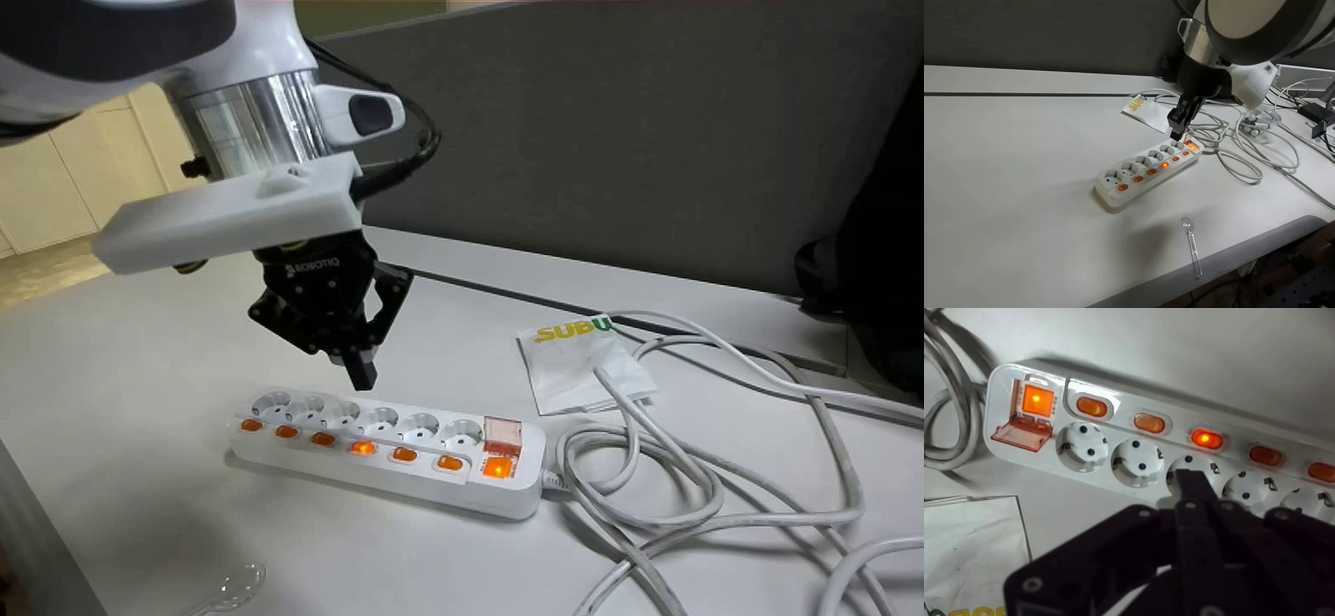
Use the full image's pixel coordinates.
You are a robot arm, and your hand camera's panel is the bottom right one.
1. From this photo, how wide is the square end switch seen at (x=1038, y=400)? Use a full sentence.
The estimated width of the square end switch seen at (x=1038, y=400) is 2.2 centimeters.
